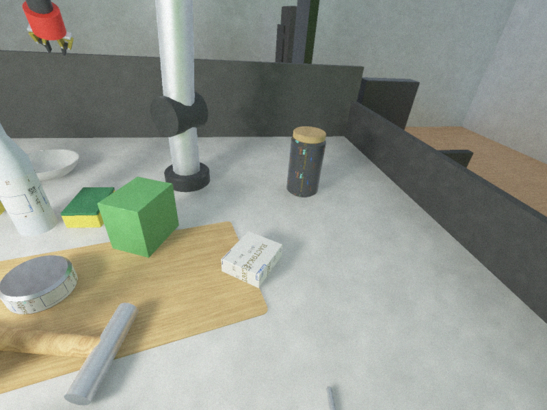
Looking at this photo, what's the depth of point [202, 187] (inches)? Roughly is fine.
27
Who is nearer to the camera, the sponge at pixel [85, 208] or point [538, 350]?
point [538, 350]
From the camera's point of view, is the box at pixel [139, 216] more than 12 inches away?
Yes.
